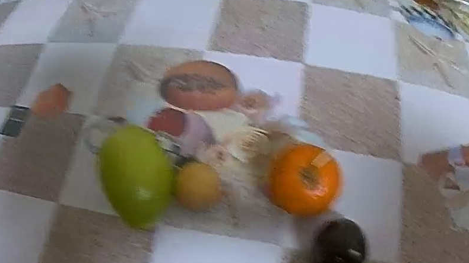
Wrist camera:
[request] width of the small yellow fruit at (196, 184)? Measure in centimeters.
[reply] 2.3 centimeters.
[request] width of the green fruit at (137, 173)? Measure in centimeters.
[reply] 3.6 centimeters.
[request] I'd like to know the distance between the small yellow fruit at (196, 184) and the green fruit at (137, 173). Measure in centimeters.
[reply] 3.0 centimeters.
